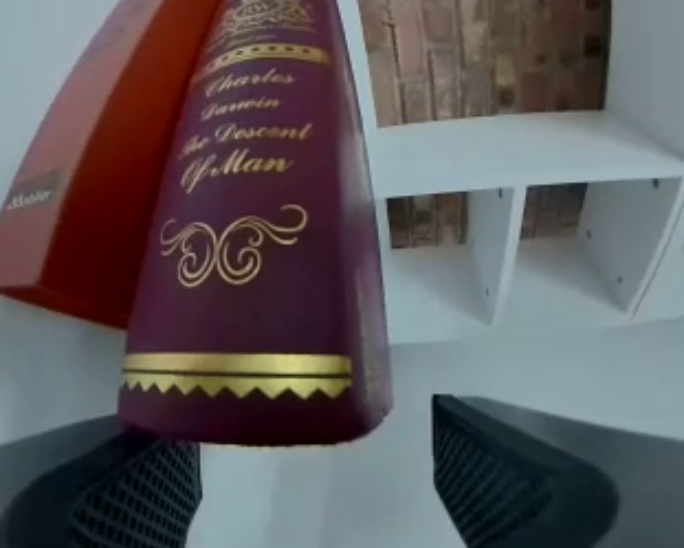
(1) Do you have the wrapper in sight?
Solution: No
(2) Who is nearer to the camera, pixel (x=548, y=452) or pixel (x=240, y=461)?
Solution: Pixel (x=548, y=452), by the look of it.
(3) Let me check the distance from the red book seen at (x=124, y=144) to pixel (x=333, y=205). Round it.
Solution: 7 cm or so.
